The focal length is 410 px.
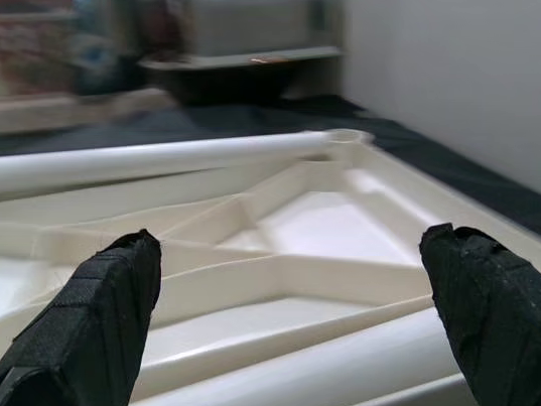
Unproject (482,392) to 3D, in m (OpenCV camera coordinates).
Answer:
(0.041, 0.036, 0.080)

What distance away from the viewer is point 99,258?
0.278 ft

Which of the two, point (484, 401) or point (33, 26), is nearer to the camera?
point (484, 401)

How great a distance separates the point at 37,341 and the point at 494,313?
0.077 meters

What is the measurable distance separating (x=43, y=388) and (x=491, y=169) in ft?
1.649

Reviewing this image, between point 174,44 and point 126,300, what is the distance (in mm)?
823

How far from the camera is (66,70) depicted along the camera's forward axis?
0.919 meters

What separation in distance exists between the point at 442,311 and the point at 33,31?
3.450ft

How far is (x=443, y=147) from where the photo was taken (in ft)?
1.743

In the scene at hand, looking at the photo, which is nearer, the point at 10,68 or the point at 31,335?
the point at 31,335

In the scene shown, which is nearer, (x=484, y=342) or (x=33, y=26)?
(x=484, y=342)

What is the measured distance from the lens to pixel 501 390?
74mm

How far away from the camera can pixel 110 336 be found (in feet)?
0.237

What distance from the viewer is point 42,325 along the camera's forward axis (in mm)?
65

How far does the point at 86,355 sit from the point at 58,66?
1.018m

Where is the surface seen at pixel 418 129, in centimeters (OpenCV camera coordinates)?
(21.5, -10.7, 60.4)

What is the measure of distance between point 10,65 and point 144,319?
3.397ft

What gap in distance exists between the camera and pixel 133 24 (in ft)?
3.102

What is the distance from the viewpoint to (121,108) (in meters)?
0.809

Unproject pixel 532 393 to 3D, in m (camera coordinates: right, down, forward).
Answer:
(0.041, 0.030, 0.066)

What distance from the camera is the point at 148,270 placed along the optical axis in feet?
0.313
